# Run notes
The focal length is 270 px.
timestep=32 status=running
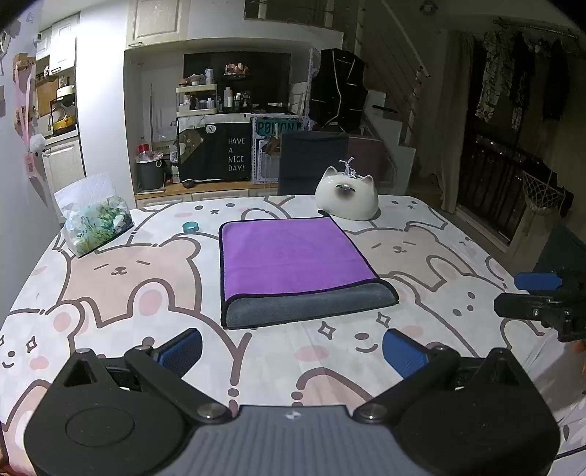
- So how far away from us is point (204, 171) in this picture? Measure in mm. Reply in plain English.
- The depth is 2134 millimeters.
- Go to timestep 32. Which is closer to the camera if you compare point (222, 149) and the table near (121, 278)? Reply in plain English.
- The table near (121, 278) is the nearer one.
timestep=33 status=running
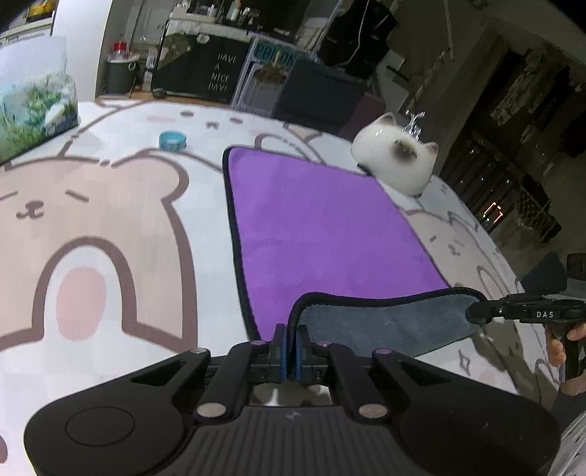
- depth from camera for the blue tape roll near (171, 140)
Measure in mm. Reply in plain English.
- 306 millimeters.
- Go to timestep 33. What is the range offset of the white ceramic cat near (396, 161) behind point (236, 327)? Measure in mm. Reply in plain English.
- by 264 millimeters
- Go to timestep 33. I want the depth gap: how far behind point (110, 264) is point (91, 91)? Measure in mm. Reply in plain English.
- Around 997 millimeters deeper.
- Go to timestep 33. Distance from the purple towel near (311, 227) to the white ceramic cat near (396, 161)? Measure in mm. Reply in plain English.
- Straight line: 282 millimeters.
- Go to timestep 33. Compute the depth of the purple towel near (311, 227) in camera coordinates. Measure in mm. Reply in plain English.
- The camera is 301 millimeters from the purple towel near (311, 227).
